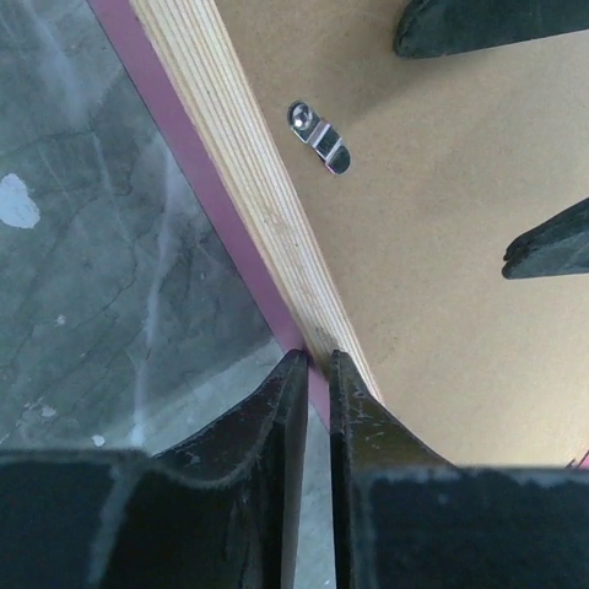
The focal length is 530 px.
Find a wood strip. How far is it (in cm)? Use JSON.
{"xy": [183, 25], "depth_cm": 10.1}
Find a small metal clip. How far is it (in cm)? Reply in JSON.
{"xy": [309, 128], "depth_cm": 13.5}
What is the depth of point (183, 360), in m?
0.142
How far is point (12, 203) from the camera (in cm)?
10.4
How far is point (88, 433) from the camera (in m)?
0.131
